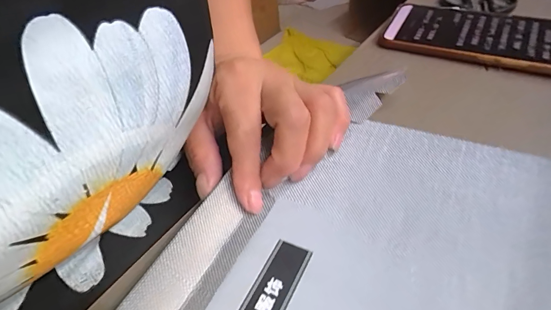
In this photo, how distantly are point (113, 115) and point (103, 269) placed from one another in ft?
0.31

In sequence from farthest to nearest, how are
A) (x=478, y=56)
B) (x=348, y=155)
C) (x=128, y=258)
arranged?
1. (x=478, y=56)
2. (x=348, y=155)
3. (x=128, y=258)

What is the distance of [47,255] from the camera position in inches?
5.65

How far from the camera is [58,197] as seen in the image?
0.430 feet

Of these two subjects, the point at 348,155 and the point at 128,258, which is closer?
the point at 128,258

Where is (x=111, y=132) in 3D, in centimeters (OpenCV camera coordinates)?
(-6.5, -0.9, 14.0)

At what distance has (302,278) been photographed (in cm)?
17.0

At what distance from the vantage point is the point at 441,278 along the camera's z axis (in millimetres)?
161

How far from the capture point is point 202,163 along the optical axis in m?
0.20

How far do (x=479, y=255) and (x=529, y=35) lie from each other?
23.8 centimetres

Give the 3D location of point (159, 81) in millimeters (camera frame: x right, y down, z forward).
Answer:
(-50, -32, 152)

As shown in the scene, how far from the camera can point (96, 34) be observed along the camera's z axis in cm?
13.5

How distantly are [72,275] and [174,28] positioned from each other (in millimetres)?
133

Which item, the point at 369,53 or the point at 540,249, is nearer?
the point at 540,249

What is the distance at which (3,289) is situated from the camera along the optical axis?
5.28 inches

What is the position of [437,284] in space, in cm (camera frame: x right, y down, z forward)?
(7.7, 6.1, 16.0)

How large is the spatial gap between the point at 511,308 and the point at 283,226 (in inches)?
4.33

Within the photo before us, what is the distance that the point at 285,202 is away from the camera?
0.664 feet

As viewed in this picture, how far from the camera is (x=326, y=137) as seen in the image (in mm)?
203

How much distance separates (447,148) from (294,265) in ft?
0.39

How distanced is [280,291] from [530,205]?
0.13 m

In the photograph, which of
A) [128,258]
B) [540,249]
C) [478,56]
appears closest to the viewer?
[540,249]

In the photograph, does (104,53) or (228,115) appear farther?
(228,115)
